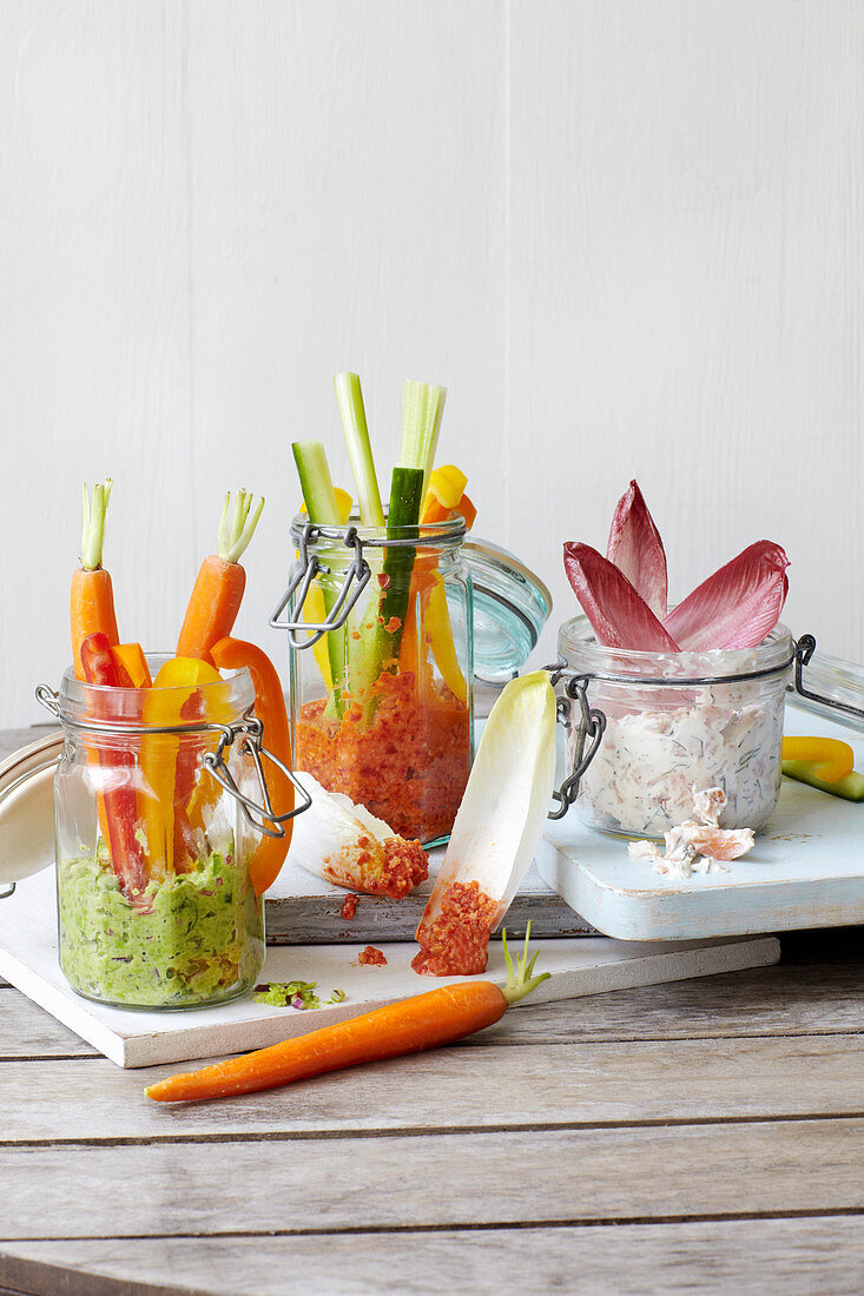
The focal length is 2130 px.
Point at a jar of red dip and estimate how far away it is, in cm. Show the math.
Position in the image: (383, 668)
Edges: (370, 528), (403, 837)
Span in the image = √((403 − 370)² + (837 − 528)²) = 311 px
Actual span ≈ 14.0 cm
Distance from the camera = focal length × actual span / span in the image = 2130 × 14.0 / 311 = 95.9 cm
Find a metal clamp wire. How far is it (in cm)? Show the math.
Position in the image: (210, 760)
Edges: (39, 685), (309, 801)
Span in the image = √((309 − 39)² + (801 − 685)²) = 294 px
Actual span ≈ 12.0 cm
Distance from the camera = focal length × actual span / span in the image = 2130 × 12.0 / 294 = 86.9 cm
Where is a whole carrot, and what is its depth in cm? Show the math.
Position in the image: (362, 1037)
Edges: (149, 1096), (545, 979)
Span in the image = √((545 − 149)² + (1096 − 979)²) = 413 px
Actual span ≈ 16.6 cm
Distance from the camera = focal length × actual span / span in the image = 2130 × 16.6 / 413 = 85.6 cm
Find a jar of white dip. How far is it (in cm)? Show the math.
Position in the image: (672, 731)
Edges: (568, 734), (782, 728)
Span in the image = √((782 − 568)² + (734 − 728)²) = 214 px
Actual span ≈ 9.3 cm
Distance from the camera = focal length × actual span / span in the image = 2130 × 9.3 / 214 = 92.6 cm
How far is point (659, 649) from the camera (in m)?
0.939
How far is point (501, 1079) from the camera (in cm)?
85.0
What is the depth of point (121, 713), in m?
0.857
